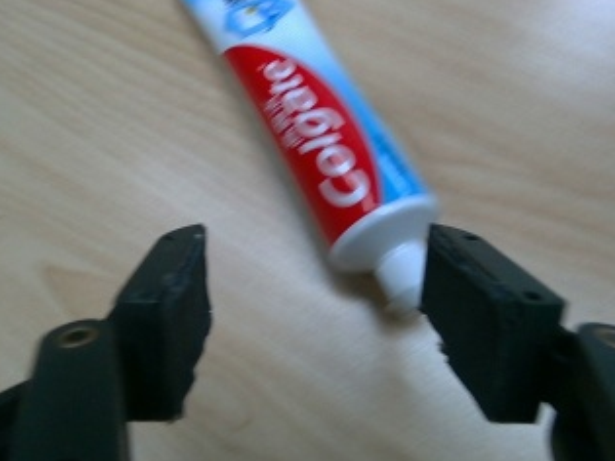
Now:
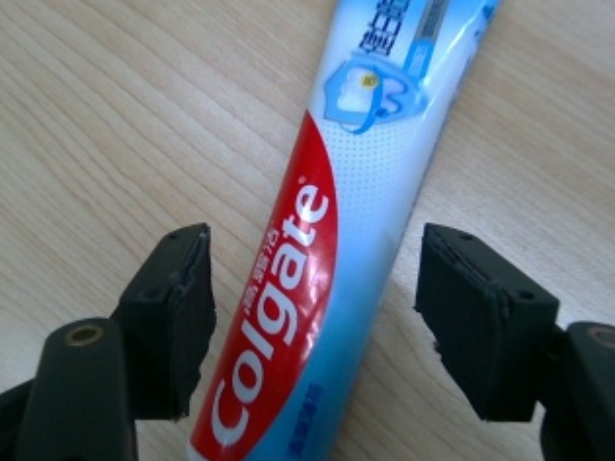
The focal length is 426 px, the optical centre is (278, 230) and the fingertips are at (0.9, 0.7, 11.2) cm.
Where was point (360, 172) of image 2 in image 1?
[296, 38]
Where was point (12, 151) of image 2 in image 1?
[12, 105]
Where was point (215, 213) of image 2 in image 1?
[189, 122]
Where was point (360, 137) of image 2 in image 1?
[275, 29]
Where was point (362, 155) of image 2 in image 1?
[286, 32]
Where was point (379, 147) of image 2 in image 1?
[291, 24]
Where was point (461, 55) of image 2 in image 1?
out of view
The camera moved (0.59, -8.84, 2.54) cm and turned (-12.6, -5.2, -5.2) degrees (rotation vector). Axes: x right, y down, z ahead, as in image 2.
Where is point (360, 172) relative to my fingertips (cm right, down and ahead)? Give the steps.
Same point in image 1: (296, 38)
Lens distortion: small
With the camera's turn undone = (296, 38) rotated by (12.6, 5.2, 5.2) degrees = (365, -87)
Disparity in y = -87 - 172 = -259 px
Pixels from centre = -87 - 230 = -317 px
Depth = (focal length * move down - pixels from centre * move ahead) / disparity = (426 * (-8.84) - (-317) * 2.54) / (-259) = (-3765.84 - (-805.18)) / (-259) = -2960.66 / (-259) = 11.4 cm
Right of the camera = (x - centre x) * depth / focal length = (360 - 278) * 11.4 / 426 = 2.2 cm
Down from the camera = (y - centre y) * depth / focal length = (172 - 230) * 11.4 / 426 = -1.6 cm
Offset = (right, down, depth) - fingertips = (2.2, -1.6, 11.4) - (0.9, 0.7, 11.2) = (1.3, -2.3, 0.2) cm
Between the fingers? no
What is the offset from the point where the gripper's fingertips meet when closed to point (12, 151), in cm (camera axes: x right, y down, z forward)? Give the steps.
Same point in image 1: (12, 105)
Lens distortion: small
With the camera's turn undone = (12, 105) rotated by (12.6, 5.2, 5.2) degrees = (57, -20)
Disparity in y = -20 - 151 = -171 px
Pixels from centre = -20 - 230 = -250 px
Depth = (focal length * move down - pixels from centre * move ahead) / disparity = (426 * (-8.84) - (-250) * 2.54) / (-171) = (-3765.84 - (-635)) / (-171) = -3130.84 / (-171) = 18.3 cm
Right of the camera = (x - centre x) * depth / focal length = (12 - 278) * 18.3 / 426 = -11.4 cm
Down from the camera = (y - centre y) * depth / focal length = (151 - 230) * 18.3 / 426 = -3.4 cm
Offset = (right, down, depth) - fingertips = (-11.4, -3.4, 18.3) - (0.9, 0.7, 11.2) = (-12.3, -4.1, 7.1) cm
Between the fingers? no
